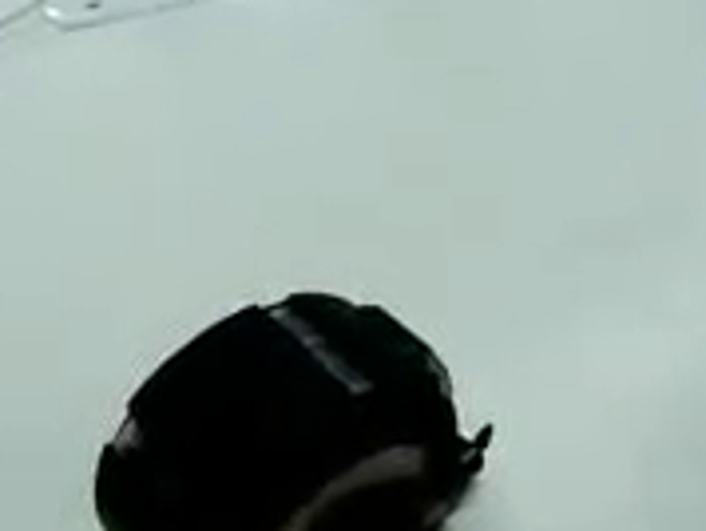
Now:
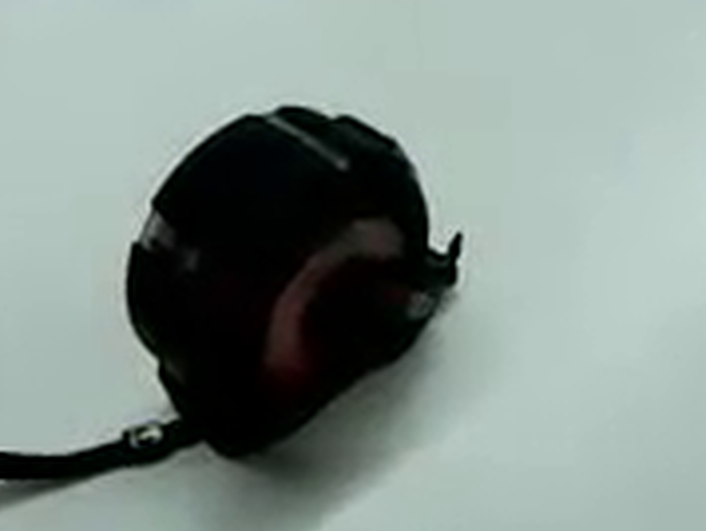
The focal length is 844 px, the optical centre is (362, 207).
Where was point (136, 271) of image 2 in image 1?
[108, 475]
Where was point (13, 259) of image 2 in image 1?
out of view
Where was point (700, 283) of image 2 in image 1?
out of view
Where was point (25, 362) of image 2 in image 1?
out of view
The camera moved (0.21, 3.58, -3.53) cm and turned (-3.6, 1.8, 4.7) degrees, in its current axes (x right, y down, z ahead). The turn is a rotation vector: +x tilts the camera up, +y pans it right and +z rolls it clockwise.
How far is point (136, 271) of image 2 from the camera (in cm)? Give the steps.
Same point in image 1: (108, 475)
Lens distortion: too large to triangulate
Depth by eye ~ 20.8 cm
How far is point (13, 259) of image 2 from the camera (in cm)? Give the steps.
Same point in image 1: out of view, so can't triangulate
Depth by eye ~ 29.7 cm
